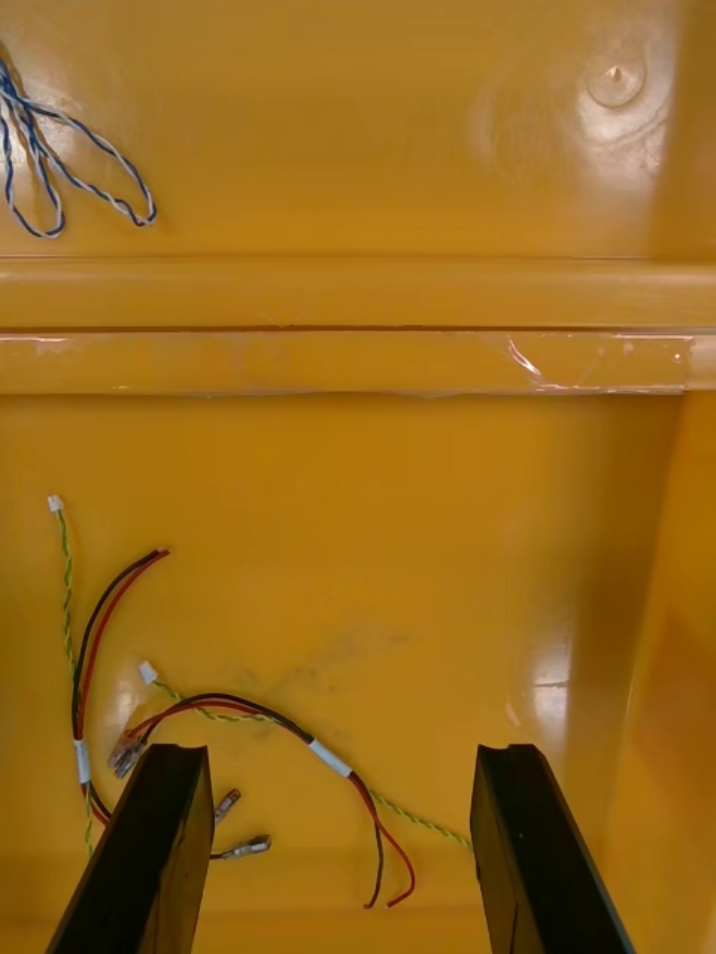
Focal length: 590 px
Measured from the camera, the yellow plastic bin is fifteen centimetres away.
